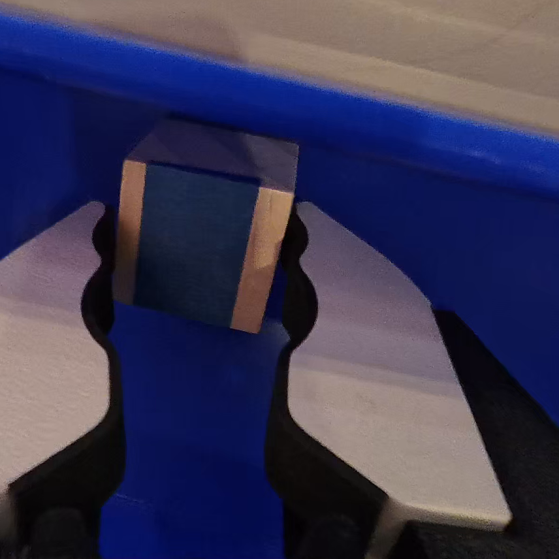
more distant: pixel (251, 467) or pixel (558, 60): Pixel (251, 467)
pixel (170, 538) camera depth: 21.8 cm
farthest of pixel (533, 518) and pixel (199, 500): Pixel (199, 500)
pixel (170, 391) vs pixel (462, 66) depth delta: 5.7 cm
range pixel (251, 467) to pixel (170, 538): 4.6 cm
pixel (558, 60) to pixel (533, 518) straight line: 11.4 cm
